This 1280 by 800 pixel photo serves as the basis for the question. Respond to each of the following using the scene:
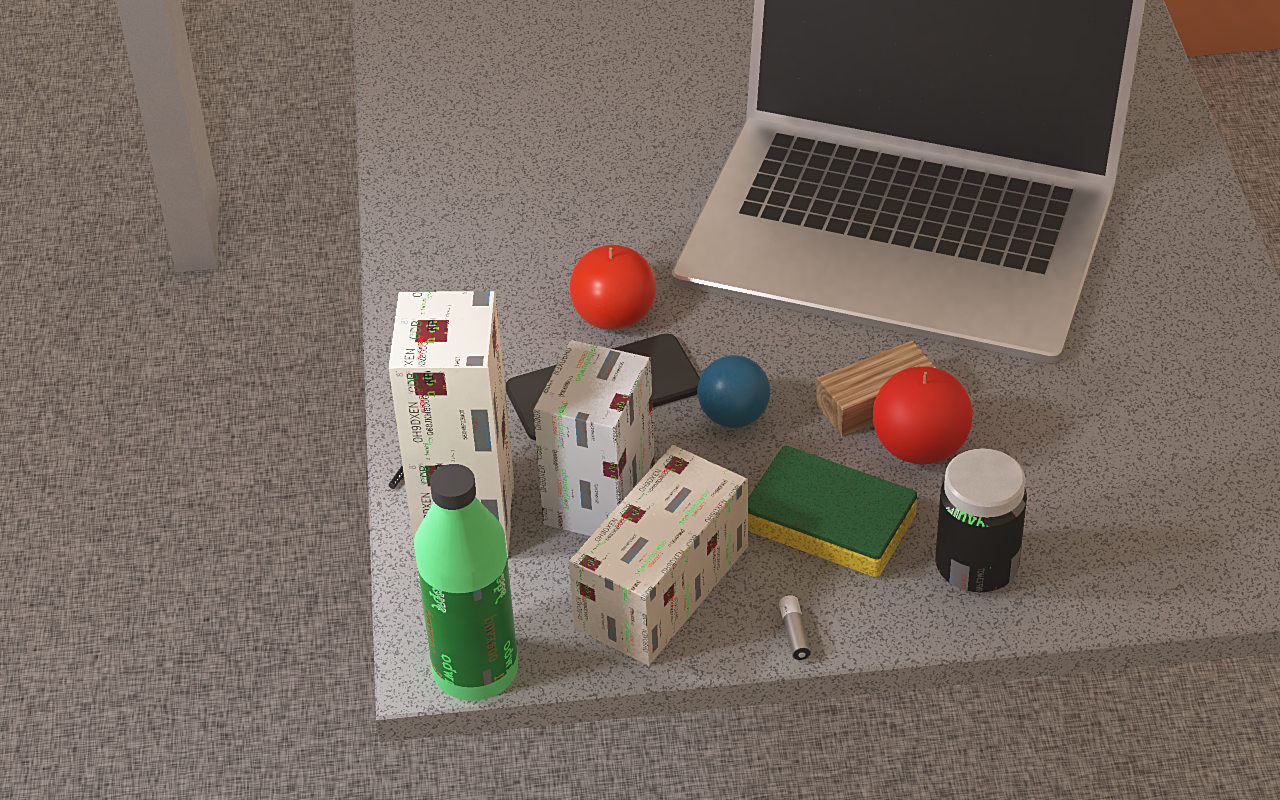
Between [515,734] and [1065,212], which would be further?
[515,734]

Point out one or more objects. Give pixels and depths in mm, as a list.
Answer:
- bottle (465, 589): 1713 mm
- laptop (923, 165): 2177 mm

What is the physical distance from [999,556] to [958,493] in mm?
64

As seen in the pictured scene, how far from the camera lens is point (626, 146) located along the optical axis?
87.73 inches

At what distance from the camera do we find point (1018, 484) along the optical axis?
70.73 inches

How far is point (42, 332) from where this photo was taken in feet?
10.892

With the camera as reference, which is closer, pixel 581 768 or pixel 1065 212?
pixel 1065 212

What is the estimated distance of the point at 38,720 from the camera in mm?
2867

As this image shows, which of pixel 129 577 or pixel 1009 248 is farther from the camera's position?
pixel 129 577

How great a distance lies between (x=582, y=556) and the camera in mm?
1791

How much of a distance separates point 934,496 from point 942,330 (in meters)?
0.171

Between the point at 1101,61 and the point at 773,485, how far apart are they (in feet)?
1.597

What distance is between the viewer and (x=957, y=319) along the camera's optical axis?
2042 mm

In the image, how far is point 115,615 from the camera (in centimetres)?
297.3

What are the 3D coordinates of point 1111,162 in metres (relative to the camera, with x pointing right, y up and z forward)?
(0.399, 0.201, 2.141)

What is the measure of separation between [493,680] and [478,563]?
12.4 centimetres

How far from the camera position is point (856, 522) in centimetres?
187.1

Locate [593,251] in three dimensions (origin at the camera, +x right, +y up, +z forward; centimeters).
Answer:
(-3.8, 12.0, 204.2)
